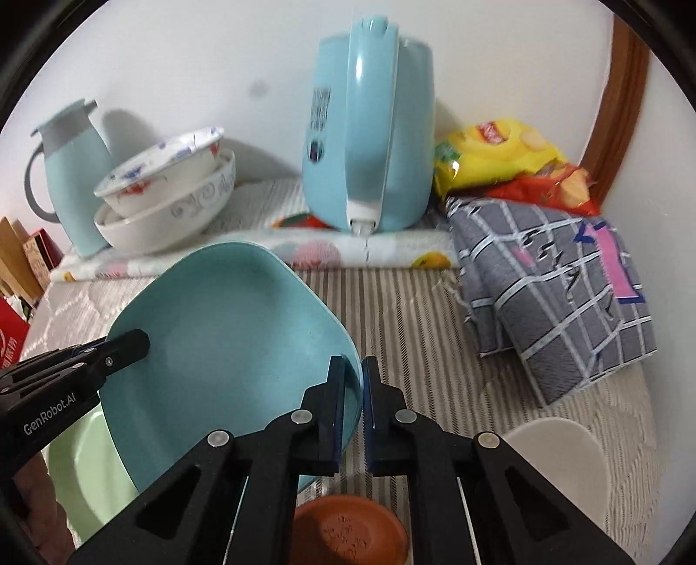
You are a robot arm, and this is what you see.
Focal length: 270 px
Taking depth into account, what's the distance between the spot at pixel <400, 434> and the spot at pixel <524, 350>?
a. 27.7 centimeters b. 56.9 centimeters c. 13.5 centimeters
c. 13.5 centimeters
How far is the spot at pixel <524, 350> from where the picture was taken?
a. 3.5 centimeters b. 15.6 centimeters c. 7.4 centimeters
b. 15.6 centimeters
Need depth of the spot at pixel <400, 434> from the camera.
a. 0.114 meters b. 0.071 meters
b. 0.071 meters
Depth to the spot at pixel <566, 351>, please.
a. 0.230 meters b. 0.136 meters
b. 0.136 meters
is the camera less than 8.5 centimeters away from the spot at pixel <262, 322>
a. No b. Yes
a. No
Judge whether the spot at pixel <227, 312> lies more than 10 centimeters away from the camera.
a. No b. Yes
b. Yes
